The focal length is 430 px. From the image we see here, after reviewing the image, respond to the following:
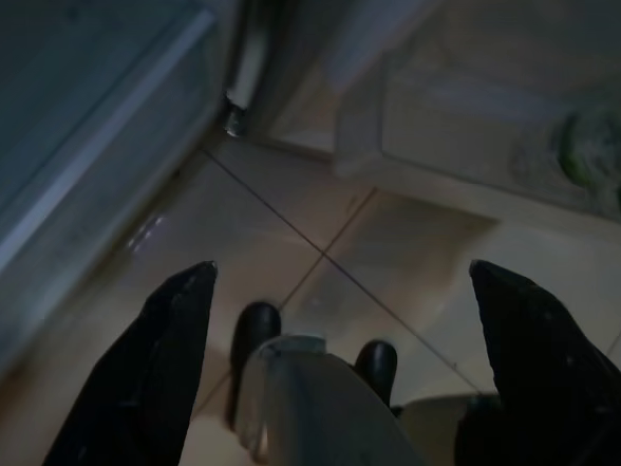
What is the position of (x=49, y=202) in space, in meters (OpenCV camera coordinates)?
(-0.198, -0.023, 0.326)

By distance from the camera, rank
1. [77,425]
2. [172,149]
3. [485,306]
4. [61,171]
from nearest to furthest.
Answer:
[77,425], [485,306], [61,171], [172,149]

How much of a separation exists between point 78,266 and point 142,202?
4.47 inches

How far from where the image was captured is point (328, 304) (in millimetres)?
678

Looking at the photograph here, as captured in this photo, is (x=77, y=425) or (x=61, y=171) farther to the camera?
(x=61, y=171)

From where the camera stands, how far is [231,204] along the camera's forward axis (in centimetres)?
65.8

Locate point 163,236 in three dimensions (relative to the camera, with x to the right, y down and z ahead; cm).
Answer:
(-21.5, 0.4, 62.9)

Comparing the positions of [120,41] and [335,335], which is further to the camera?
[335,335]

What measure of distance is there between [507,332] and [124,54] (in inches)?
14.59

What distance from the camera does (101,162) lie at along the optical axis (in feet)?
1.170

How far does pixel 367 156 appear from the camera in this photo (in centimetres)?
27.6

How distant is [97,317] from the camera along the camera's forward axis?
0.596 metres

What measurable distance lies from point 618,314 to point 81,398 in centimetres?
93.1

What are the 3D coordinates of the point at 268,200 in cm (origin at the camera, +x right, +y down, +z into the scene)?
(-6.5, -5.1, 67.1)

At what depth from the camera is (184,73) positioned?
38.5 centimetres

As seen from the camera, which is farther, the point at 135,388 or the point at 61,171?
the point at 61,171

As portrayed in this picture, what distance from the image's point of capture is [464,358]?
2.334 ft

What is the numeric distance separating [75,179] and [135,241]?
29.8 cm

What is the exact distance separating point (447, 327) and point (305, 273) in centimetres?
25.5

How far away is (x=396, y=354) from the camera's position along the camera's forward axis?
26.69 inches

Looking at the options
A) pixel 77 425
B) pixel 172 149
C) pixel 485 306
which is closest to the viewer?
pixel 77 425

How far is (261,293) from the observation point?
0.659m

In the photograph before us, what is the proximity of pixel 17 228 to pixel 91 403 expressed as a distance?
0.308 m
